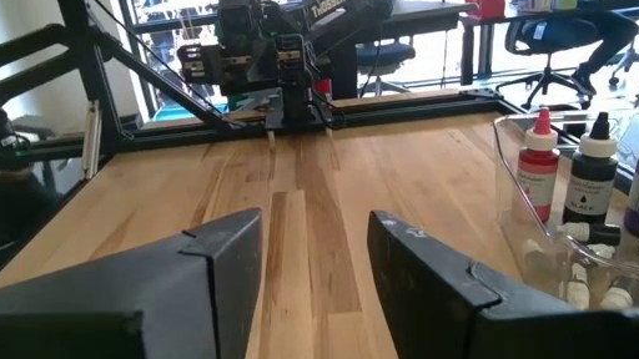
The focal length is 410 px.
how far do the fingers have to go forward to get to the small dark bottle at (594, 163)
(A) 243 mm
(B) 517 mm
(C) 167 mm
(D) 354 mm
A

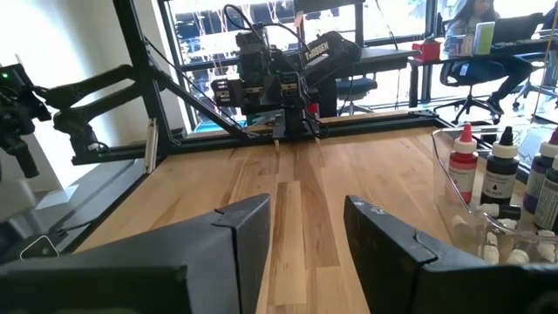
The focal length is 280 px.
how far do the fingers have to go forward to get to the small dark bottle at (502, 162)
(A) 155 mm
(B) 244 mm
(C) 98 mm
B

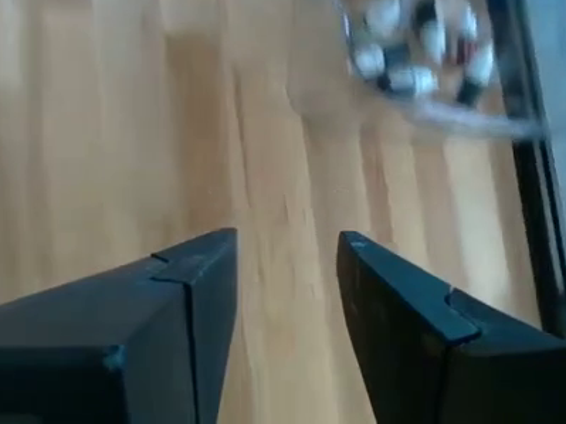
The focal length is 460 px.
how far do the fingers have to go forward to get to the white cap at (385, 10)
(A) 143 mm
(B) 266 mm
B

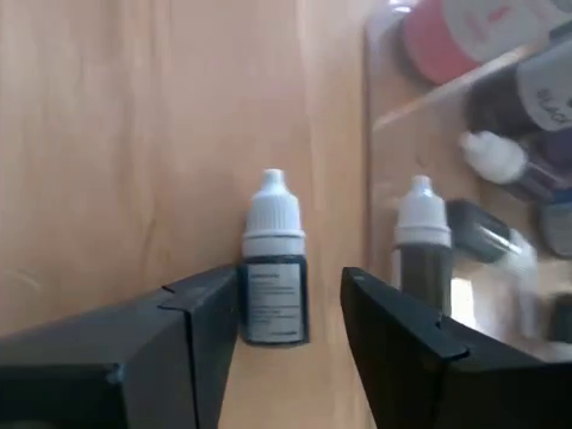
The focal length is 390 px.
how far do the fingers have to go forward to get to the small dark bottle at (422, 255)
9 mm.

